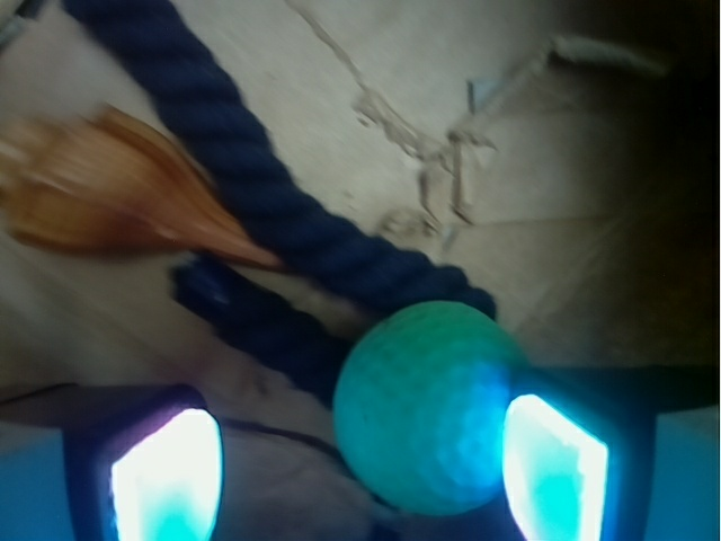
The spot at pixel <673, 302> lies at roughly 10.4 cm from the camera.
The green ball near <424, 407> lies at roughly 7.1 cm from the camera.
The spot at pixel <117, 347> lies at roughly 9.5 cm from the camera.
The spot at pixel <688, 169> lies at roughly 9.6 cm from the camera.
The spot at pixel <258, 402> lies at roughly 10.2 cm from the camera.
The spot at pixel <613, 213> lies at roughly 10.0 cm from the camera.
